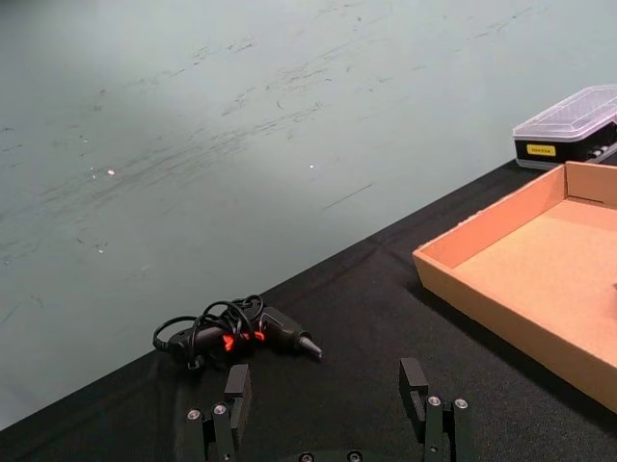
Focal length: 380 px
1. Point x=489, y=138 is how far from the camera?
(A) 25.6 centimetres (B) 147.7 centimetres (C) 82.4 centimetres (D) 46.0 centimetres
(C) 82.4 centimetres
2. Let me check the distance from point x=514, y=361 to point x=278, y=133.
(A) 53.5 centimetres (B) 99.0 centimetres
(A) 53.5 centimetres
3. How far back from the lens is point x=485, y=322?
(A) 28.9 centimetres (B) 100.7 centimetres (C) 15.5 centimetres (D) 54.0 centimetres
(A) 28.9 centimetres
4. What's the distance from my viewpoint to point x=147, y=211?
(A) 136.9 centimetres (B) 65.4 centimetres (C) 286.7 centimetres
(B) 65.4 centimetres
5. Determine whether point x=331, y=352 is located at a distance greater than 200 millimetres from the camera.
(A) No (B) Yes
(B) Yes
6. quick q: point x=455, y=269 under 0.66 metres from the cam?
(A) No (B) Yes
(B) Yes
